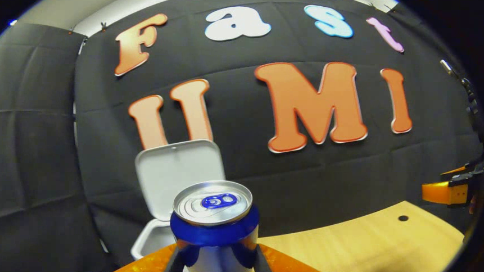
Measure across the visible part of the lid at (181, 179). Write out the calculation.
Physical size ≈ 22.0 cm
Endpoints: (141, 189), (223, 169)
Size in pixels = sqrt((223 - 141)^2 + (189 - 169)^2) = 84 px
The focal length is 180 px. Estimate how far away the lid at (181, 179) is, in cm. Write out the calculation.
Depth = focal length * physical size / size in pixels = 180 * 22.0 / 84 = 47.1 cm
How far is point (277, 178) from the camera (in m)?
0.591
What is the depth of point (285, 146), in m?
0.555
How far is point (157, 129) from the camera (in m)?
0.650
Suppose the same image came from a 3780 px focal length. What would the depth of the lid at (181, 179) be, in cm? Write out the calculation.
Depth = focal length * physical size / size in pixels = 3780 * 22.0 / 84 = 990.0 cm
